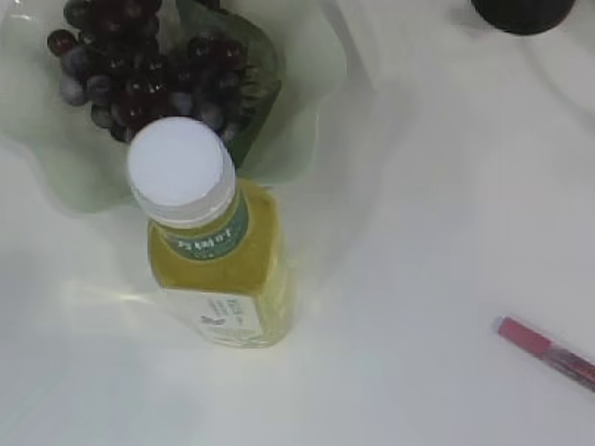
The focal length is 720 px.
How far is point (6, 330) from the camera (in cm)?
47.6
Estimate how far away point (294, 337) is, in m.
0.48
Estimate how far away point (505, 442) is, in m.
0.46
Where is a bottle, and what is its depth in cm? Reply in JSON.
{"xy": [216, 239], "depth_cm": 31.7}
